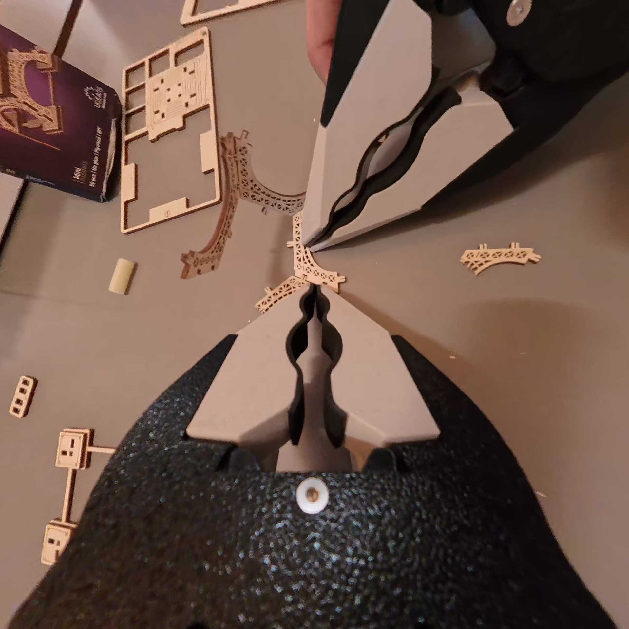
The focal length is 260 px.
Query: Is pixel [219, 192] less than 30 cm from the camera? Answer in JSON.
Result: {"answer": true}
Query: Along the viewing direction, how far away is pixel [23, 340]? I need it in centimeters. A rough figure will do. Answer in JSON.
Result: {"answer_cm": 22}
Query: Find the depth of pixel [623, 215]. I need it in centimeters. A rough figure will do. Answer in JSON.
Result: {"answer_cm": 12}
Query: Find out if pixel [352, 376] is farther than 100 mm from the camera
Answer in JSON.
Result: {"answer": false}
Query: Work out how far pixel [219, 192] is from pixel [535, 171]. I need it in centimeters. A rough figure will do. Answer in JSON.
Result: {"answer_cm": 19}
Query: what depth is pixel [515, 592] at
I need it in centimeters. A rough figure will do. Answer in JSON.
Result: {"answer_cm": 4}
